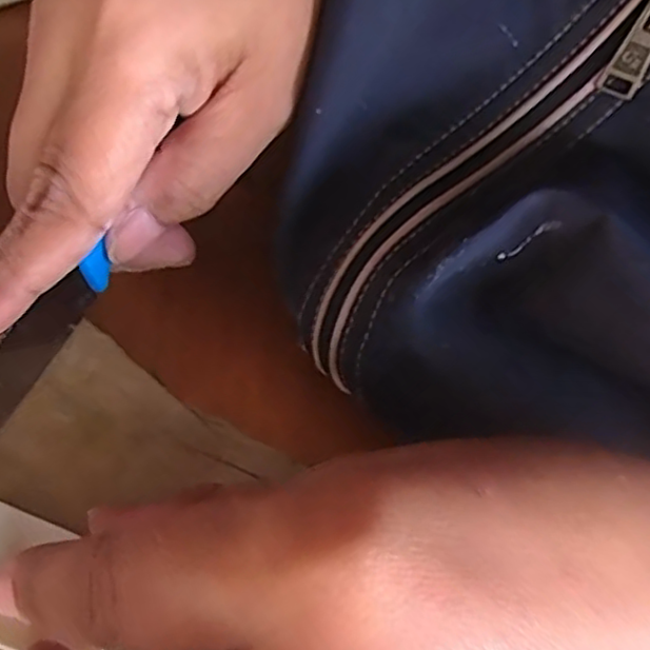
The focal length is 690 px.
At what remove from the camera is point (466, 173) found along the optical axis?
17.6 centimetres

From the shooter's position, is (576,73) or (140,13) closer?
(140,13)

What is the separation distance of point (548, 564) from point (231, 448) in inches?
3.54

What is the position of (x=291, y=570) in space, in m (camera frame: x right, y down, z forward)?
(-0.005, 0.033, 0.092)

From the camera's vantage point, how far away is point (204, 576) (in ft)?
0.32

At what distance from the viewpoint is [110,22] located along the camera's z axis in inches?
5.47

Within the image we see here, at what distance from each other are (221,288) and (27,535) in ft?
0.28

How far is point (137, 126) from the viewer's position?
5.78 inches

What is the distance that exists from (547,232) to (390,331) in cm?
4.0

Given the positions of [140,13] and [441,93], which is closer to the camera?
[140,13]

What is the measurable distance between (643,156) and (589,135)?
14mm

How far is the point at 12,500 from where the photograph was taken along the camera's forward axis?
0.15 meters

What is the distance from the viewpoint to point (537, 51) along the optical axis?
179mm

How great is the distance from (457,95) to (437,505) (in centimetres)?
11.8

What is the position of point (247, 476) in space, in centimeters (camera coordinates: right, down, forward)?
(-2.0, 3.7, 16.9)

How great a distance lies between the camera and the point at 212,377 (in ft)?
0.66

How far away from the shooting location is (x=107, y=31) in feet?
0.46

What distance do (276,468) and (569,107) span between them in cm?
11.6

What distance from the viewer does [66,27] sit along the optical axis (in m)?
0.15

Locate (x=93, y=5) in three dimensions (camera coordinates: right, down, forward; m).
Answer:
(-0.049, -0.067, 0.140)
